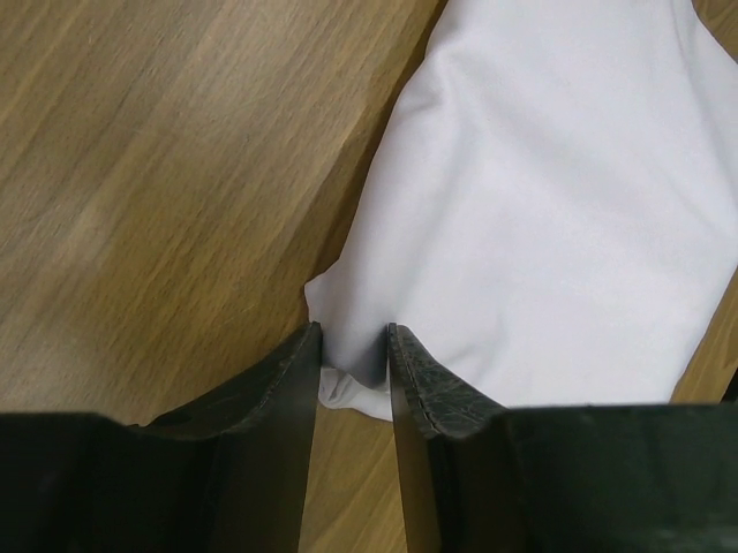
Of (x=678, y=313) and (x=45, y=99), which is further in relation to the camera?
(x=678, y=313)

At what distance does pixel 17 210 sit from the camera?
0.132 meters

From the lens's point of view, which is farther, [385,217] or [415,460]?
[385,217]

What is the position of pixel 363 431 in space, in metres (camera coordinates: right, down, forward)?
(-0.004, 0.064, 0.194)

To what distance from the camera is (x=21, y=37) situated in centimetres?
12.7

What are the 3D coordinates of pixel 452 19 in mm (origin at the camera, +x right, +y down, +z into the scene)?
(29, -95, 160)

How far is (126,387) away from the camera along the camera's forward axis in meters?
0.152

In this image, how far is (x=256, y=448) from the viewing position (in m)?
0.071

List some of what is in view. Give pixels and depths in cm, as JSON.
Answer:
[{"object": "white t-shirt", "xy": [554, 207], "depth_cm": 18.9}]

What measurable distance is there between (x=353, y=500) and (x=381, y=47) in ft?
0.617

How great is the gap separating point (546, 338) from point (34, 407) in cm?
19.3

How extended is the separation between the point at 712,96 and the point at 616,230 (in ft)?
0.282

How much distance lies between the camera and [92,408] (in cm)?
14.8

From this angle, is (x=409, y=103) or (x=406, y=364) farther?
(x=409, y=103)

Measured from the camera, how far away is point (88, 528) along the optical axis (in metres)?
0.035

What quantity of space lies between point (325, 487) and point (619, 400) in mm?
144

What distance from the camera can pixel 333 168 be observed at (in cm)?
17.1

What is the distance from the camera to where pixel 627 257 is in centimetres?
20.4
